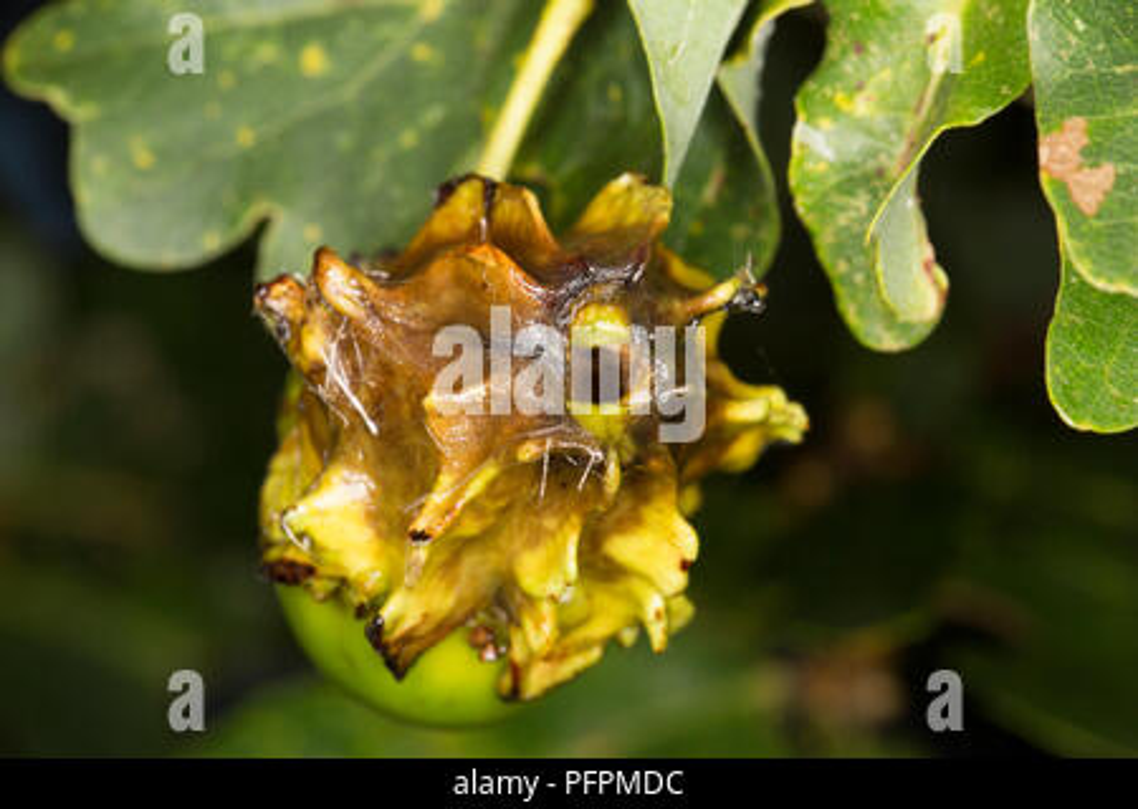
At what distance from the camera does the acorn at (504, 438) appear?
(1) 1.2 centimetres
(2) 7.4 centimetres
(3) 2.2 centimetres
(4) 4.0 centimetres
(2) 7.4 centimetres
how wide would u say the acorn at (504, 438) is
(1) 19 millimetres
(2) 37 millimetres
(1) 19 millimetres
